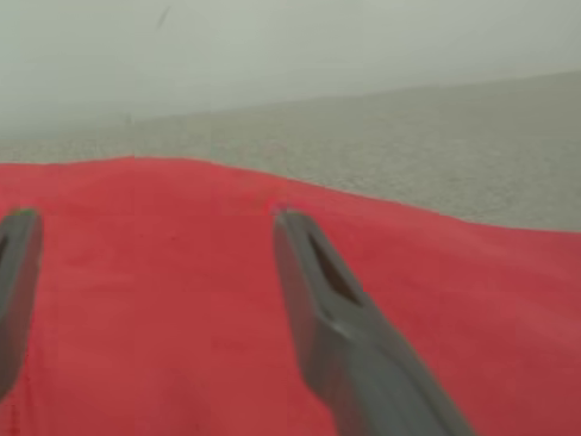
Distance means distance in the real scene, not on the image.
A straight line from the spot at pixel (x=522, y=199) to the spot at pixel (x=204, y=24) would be 0.307 meters long.
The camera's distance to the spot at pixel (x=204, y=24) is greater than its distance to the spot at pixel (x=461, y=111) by 0.109 meters.
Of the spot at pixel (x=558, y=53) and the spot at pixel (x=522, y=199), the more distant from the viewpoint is the spot at pixel (x=558, y=53).
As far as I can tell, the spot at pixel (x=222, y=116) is 0.335 meters from the camera.
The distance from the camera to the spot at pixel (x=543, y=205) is 0.301 meters.
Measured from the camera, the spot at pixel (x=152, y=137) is 0.298 meters away.
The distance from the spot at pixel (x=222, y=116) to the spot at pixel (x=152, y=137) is 0.051 meters.
